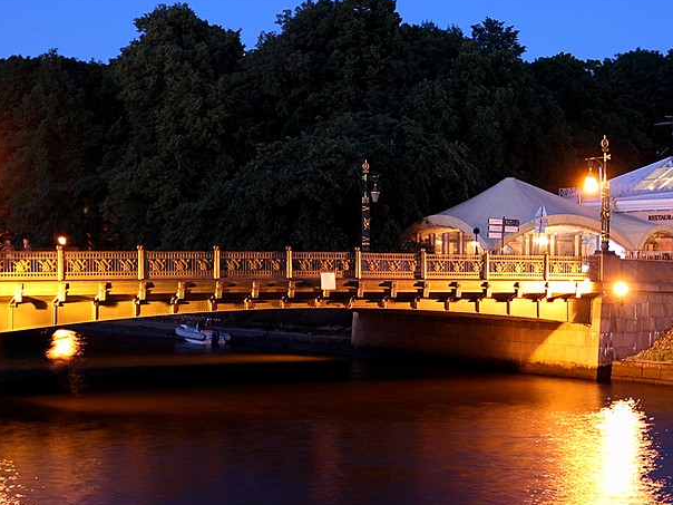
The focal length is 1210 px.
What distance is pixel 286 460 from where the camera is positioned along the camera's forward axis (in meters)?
28.9

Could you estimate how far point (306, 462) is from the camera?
2886 cm

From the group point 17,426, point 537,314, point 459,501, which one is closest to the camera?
point 459,501

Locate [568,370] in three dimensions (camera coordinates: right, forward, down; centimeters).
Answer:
(851, 4420, 433)

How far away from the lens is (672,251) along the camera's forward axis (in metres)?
56.5

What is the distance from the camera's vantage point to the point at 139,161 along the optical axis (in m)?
59.7

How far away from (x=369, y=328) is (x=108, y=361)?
1165 centimetres

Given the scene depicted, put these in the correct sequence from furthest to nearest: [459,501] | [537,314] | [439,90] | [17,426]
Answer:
[439,90], [537,314], [17,426], [459,501]

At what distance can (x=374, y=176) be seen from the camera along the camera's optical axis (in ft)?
160

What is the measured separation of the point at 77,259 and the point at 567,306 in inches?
707

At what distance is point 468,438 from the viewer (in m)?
32.1

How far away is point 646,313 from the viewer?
4375cm

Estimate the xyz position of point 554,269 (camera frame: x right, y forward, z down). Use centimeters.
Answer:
(759, 4204, 58)

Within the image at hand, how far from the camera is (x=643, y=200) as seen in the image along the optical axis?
57021 mm

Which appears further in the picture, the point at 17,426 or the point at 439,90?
the point at 439,90

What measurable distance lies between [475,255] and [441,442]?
10.4m

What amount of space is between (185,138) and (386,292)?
20.3 metres

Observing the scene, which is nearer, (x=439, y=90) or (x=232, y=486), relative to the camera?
(x=232, y=486)

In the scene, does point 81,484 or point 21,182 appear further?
point 21,182

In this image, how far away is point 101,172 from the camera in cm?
6502

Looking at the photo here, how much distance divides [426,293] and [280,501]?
16.4m

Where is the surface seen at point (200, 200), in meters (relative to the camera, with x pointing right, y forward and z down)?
(-6.33, 56.17, -2.43)

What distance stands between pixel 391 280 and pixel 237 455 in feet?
37.6
